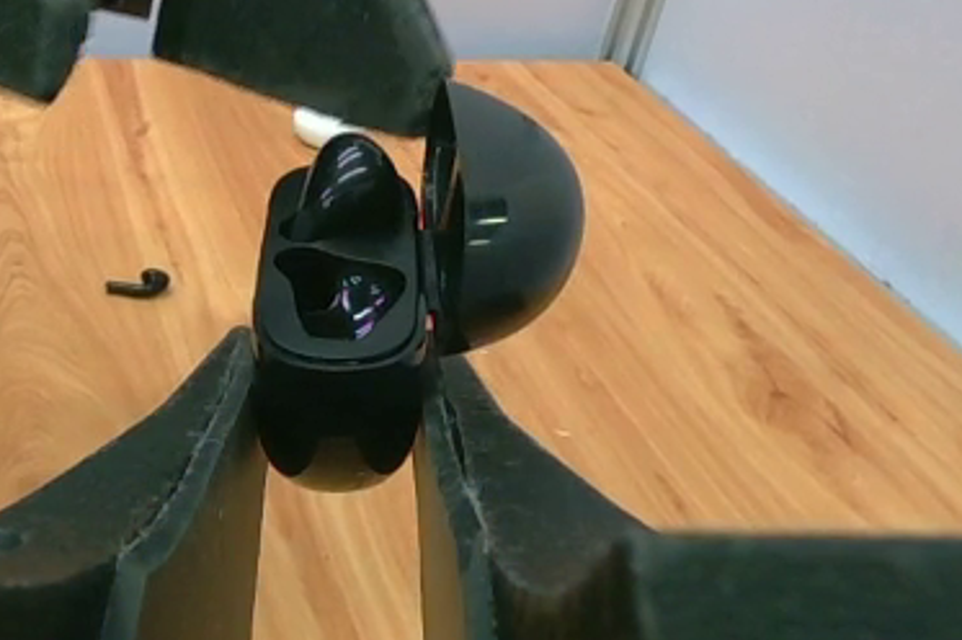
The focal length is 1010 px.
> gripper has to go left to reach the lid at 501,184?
No
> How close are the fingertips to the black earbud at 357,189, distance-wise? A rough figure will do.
3 centimetres
